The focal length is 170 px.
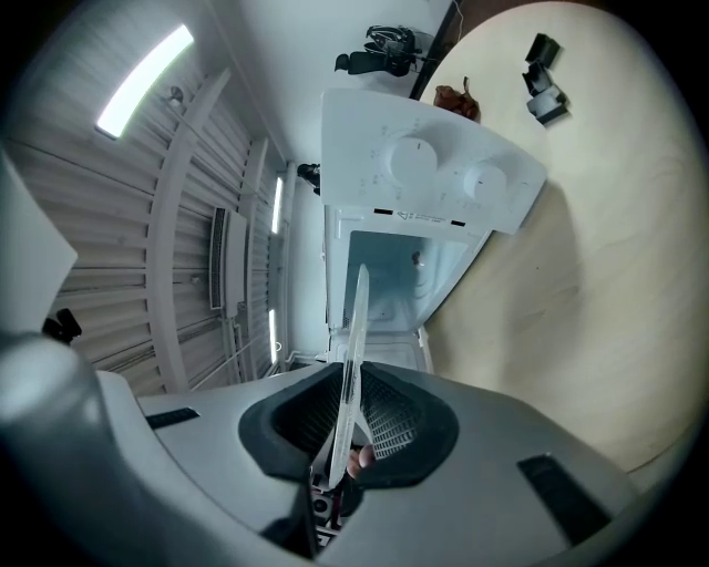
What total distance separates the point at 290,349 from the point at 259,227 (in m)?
3.343

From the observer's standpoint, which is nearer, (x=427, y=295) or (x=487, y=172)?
(x=487, y=172)

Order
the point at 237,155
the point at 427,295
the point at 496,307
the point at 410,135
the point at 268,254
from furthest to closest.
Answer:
1. the point at 268,254
2. the point at 237,155
3. the point at 427,295
4. the point at 496,307
5. the point at 410,135

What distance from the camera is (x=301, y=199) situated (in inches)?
162.88

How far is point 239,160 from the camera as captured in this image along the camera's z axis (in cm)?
240.4

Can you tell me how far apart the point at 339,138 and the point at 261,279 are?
13.882 ft

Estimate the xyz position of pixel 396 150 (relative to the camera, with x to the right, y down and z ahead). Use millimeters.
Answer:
(31, -92, 98)

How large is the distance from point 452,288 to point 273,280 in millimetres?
4353

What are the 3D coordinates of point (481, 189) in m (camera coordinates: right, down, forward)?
(0.110, -0.078, 0.111)

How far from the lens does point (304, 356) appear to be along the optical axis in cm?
447.9

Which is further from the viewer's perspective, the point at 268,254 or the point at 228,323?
the point at 268,254

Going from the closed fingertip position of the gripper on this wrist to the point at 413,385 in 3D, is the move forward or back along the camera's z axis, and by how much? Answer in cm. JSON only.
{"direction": "back", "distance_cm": 3.6}

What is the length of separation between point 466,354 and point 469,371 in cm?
3.0

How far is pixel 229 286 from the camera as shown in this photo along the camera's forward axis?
2.231m

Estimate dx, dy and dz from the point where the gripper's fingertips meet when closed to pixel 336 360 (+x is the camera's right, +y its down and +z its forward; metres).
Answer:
(-0.030, 0.129, 0.254)

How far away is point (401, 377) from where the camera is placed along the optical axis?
0.080 meters

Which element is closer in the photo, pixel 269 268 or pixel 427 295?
pixel 427 295

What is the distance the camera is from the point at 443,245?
282mm

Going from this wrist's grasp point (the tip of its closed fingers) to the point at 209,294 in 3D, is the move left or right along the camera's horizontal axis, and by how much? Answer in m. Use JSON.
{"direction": "left", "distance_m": 1.985}

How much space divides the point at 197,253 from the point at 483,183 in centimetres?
288.1

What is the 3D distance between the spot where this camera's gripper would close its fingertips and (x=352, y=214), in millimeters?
151

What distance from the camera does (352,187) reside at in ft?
0.433

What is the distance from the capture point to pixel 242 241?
8.226ft

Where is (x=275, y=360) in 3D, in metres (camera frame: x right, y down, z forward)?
(-1.845, 1.908, 3.586)

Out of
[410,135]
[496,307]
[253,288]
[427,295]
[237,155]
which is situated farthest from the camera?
[253,288]

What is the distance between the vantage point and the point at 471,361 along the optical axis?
0.242m

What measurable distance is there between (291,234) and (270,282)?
1386mm
